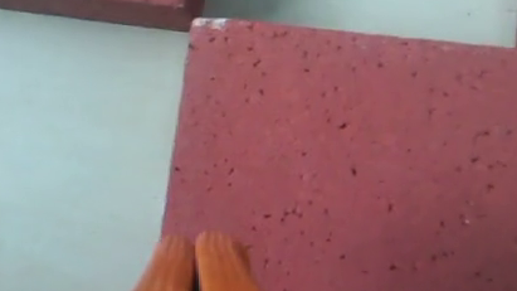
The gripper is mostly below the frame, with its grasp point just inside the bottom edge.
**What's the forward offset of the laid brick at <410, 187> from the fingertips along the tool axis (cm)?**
6.5 cm

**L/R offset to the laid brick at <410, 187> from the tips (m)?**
Right by 0.064 m

